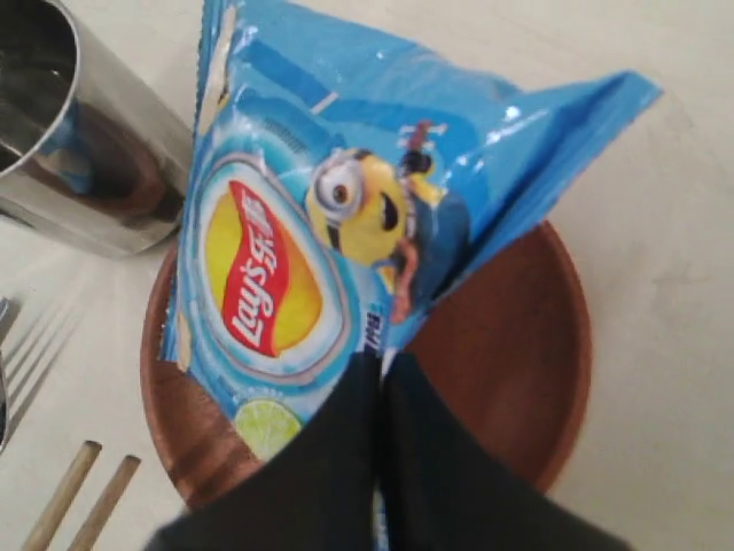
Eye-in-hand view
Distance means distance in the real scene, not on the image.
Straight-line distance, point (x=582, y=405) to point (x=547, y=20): one hundred fifty millimetres.
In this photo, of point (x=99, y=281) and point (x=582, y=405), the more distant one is point (x=99, y=281).
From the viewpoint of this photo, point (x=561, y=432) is one hundred seventy-two millimetres away.
